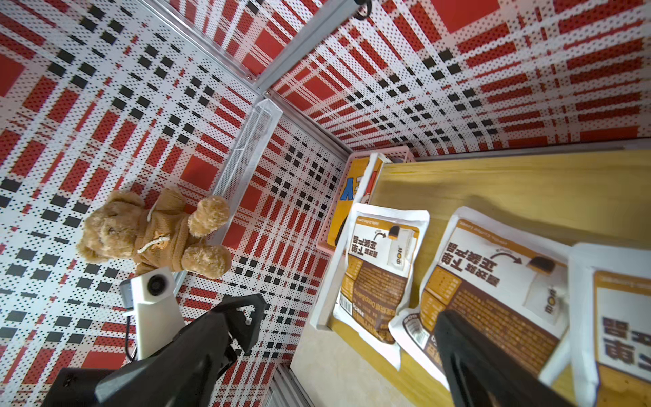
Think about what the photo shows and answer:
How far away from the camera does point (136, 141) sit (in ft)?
1.778

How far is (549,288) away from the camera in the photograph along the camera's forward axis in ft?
0.415

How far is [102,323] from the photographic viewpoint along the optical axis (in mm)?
531

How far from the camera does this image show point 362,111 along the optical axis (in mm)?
640

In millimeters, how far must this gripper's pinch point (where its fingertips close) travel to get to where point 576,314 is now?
121

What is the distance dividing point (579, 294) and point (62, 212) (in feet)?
2.564

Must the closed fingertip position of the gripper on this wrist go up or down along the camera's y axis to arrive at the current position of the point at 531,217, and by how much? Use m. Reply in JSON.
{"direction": "up", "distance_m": 0.038}

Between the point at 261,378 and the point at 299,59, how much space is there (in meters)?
0.901

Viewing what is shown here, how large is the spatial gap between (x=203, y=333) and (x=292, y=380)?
804mm

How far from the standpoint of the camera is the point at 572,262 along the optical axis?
11.9 centimetres

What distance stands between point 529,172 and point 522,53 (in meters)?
0.296

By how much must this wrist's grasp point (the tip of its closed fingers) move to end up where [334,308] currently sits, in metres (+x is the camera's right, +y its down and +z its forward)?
(0.007, 0.063, 0.159)

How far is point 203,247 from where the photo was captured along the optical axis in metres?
0.503

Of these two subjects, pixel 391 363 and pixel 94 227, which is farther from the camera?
pixel 94 227

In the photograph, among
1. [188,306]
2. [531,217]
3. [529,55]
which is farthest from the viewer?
[188,306]

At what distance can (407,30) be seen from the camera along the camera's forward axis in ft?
1.247

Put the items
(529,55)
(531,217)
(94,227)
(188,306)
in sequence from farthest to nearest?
(188,306), (94,227), (529,55), (531,217)

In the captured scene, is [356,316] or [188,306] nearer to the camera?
[356,316]

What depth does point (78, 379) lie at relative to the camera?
0.229 m

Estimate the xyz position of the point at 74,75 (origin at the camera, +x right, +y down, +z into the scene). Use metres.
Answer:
(-0.532, -0.244, 0.477)

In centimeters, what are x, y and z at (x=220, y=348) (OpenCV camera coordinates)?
(-4.6, 6.0, 9.8)

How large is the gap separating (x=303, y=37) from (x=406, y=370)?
0.489 meters

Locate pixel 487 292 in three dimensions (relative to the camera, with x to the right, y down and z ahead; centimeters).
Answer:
(10.1, 5.4, 14.4)

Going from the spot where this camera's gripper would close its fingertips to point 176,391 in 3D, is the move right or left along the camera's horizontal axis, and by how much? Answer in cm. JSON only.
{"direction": "left", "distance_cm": 5.1}

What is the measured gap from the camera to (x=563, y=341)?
0.116 m

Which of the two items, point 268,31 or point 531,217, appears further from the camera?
point 268,31

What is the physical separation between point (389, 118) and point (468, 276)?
54.0 centimetres
